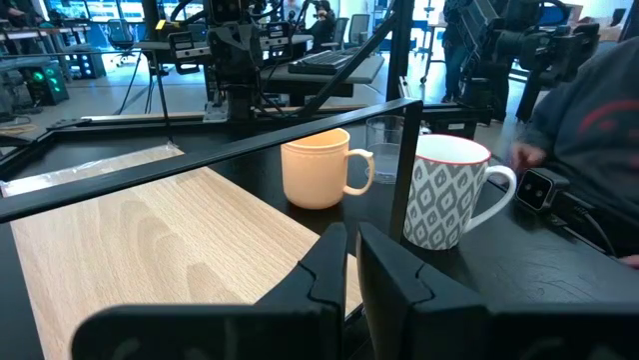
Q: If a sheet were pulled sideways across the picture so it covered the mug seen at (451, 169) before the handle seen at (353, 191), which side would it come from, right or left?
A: right
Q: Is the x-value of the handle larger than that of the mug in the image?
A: no
